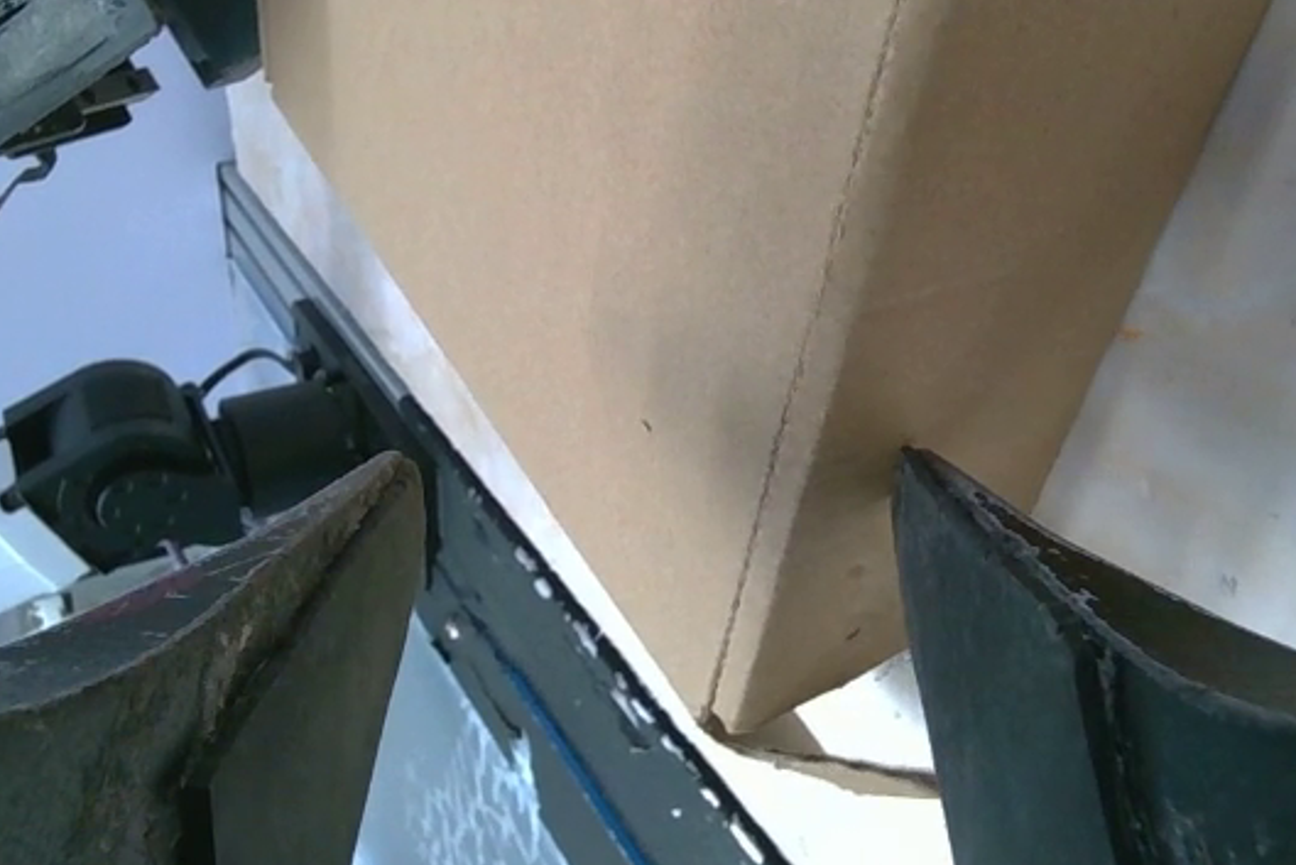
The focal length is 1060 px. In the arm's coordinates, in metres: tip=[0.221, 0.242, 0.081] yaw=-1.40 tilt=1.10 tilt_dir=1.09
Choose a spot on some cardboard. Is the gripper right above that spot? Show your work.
Cardboard: at (765, 13)
Where the gripper would land: (707, 457)
Error right in the image ~ 0.014 m
Error up in the image ~ 0.062 m
Image right, in the arm's axes = (cos(yaw), sin(yaw)) = (cos(-1.40), sin(-1.40)) = (0.170, -0.985)
Image up, in the arm's axes = (-sin(yaw), cos(yaw)) = (0.985, 0.170)
Move = error right * image right + error up * image up = 0.014 * (0.170, -0.985) + 0.062 * (0.985, 0.170) = (0.063, -0.003) m
New position = tip + move = (0.221, 0.242) + (0.063, -0.003) = (0.284, 0.239) m
Length of the move = sqrt(0.063**2 + (-0.003)**2) = 0.063 m
Lined up (within 0.02 m)? 0.063 >= 0.02, so no
